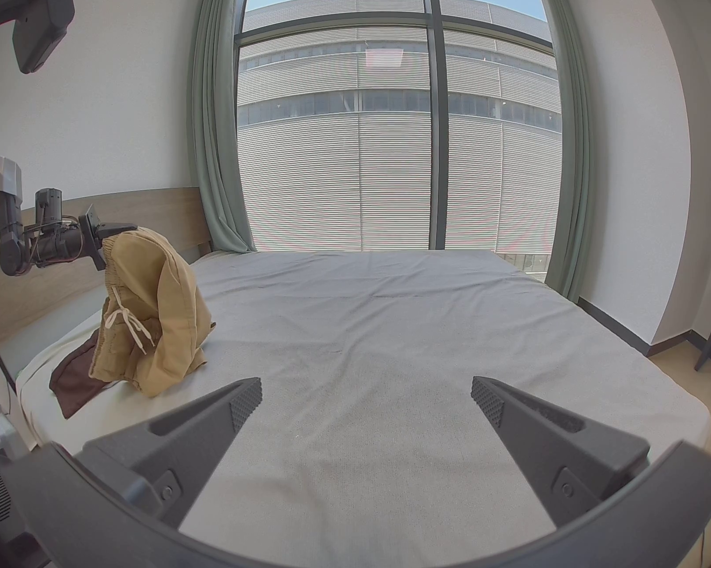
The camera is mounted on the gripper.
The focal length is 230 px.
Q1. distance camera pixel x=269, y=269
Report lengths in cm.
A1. Approximately 113.0 centimeters.

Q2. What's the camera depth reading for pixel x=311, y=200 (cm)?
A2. Approximately 146.8 centimeters.

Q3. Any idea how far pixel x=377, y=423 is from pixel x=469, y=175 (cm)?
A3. Approximately 147.2 centimeters.

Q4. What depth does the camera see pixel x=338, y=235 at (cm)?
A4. Approximately 155.1 centimeters.

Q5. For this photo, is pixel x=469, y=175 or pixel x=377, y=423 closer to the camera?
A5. Pixel x=377, y=423.

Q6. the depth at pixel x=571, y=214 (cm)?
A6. Approximately 110.2 centimeters.

